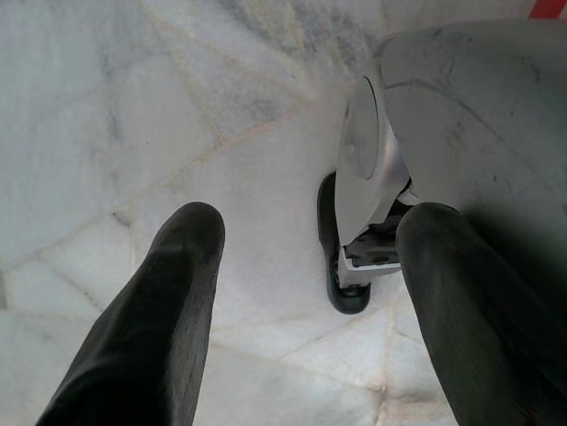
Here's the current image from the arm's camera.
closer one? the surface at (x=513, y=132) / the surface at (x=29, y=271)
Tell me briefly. The surface at (x=513, y=132), by the look of it.
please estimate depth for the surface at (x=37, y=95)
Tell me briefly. Looks like 19.9 inches.
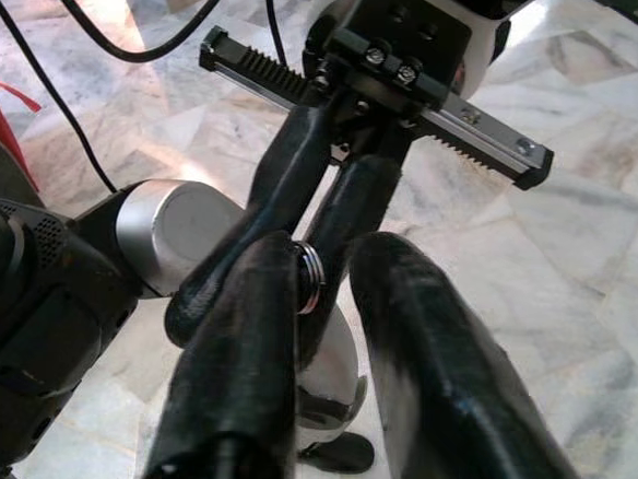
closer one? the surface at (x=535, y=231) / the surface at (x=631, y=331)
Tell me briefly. The surface at (x=631, y=331), by the look of it.
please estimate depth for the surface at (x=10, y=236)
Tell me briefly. Looks like 8.4 inches.
